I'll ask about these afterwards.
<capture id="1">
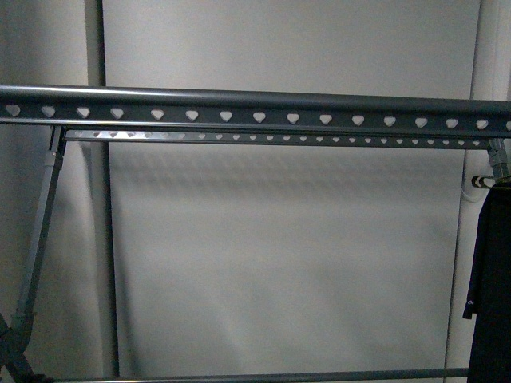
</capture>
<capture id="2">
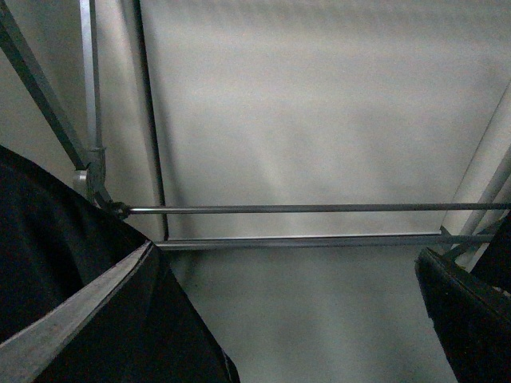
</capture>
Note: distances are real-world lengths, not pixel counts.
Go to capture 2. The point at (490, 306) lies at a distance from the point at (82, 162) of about 89.4 cm.
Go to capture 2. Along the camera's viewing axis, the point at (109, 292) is 7.3 cm out.
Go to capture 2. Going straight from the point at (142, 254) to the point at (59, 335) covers 3.0 cm.
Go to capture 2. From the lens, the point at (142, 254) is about 8.8 cm away.
